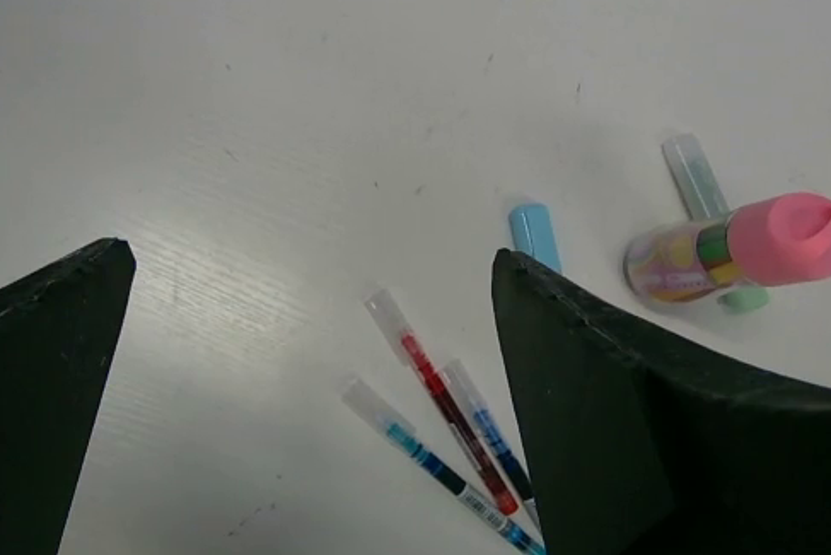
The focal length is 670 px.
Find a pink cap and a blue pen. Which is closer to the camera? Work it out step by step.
Pink cap: pixel (790, 238), depth ≈ 30.0 cm
Blue pen: pixel (359, 397), depth ≈ 37.2 cm
Depths: 30.0 < 37.2
Closer to the camera: pink cap
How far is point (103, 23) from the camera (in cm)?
40.9
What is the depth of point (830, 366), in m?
0.42
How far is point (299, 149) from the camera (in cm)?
40.6
